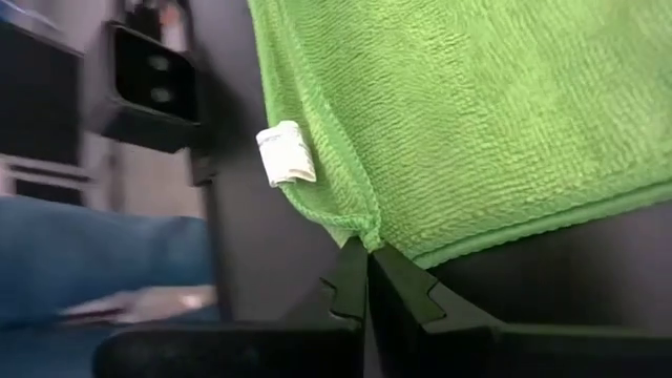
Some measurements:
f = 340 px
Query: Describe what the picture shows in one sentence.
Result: Black gripper fingers are at the corner of a green towel with a white tag, lying on a dark surface, with blurry objects and blue fabric off to the left.
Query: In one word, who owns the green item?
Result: Unknown
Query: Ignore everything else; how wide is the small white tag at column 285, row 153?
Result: 0.017 metres
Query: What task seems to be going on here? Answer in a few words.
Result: Handling or folding a cloth
